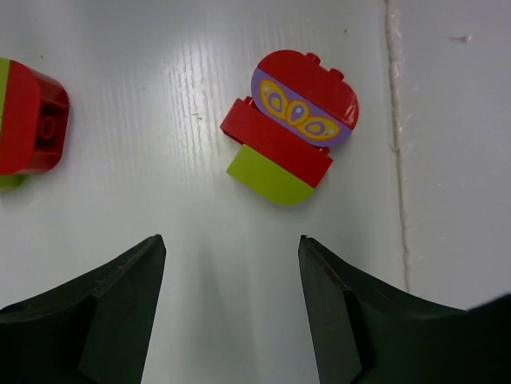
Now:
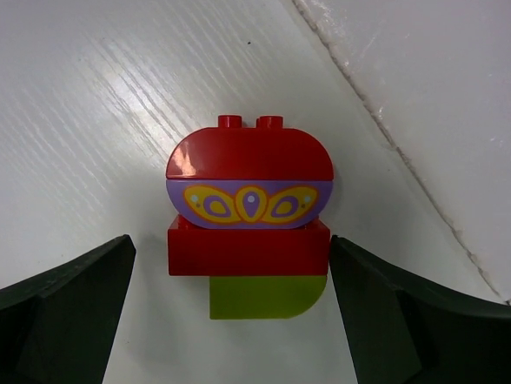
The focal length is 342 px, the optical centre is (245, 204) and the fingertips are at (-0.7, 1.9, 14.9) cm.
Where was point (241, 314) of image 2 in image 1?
[247, 182]
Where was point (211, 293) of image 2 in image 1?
[238, 155]
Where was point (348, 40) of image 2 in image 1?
[404, 65]
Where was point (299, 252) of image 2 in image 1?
[307, 162]
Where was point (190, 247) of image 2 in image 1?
[243, 117]
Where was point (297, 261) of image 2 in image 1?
[302, 167]
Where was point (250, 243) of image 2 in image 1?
[281, 137]
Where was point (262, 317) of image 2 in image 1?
[258, 192]
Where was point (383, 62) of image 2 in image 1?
[418, 90]
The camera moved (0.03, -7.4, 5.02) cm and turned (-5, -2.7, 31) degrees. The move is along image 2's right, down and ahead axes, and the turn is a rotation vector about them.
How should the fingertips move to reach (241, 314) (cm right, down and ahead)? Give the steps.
Match in image 1: (247, 182)
Lens distortion: small
Without the rotation = (247, 182) rotated by (5, 2.7, -31) degrees = (243, 151)
Parallax in y = 151 - 314 = -163 px
Pixels from centre = 151 - 204 = -53 px
Depth = (focal length × move down - pixels from centre × move ahead) / parallax = (342 × (-7.4) - (-53) × 5.02) / (-163) = (-2530.8 - (-266.06)) / (-163) = -2264.74 / (-163) = 13.9 cm
Right of the camera = (x - centre x) × depth / focal length = (241 - 245) × 13.9 / 342 = -0.2 cm
Down from the camera = (y - centre y) × depth / focal length = (314 - 204) × 13.9 / 342 = 4.5 cm
From the fingertips = (right, down, depth) - fingertips = (-0.2, 4.5, 13.9) - (-0.7, 1.9, 14.9) = (0.5, 2.6, -1.0) cm
Would closing now pinch that exact spot? maybe
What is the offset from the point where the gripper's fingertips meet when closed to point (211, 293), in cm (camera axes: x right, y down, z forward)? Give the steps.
Match in image 1: (238, 155)
Lens distortion: small
Without the rotation = (238, 155) rotated by (5, 2.7, -31) degrees = (221, 132)
Parallax in y = 132 - 293 = -161 px
Pixels from centre = 132 - 204 = -72 px
Depth = (focal length × move down - pixels from centre × move ahead) / parallax = (342 × (-7.4) - (-72) × 5.02) / (-161) = (-2530.8 - (-361.44)) / (-161) = -2169.36 / (-161) = 13.5 cm
Right of the camera = (x - centre x) × depth / focal length = (211 - 245) × 13.5 / 342 = -1.3 cm
Down from the camera = (y - centre y) × depth / focal length = (293 - 204) × 13.5 / 342 = 3.5 cm
From the fingertips = (right, down, depth) - fingertips = (-1.3, 3.5, 13.5) - (-0.7, 1.9, 14.9) = (-0.6, 1.6, -1.4) cm
Would closing now pinch that exact spot? yes
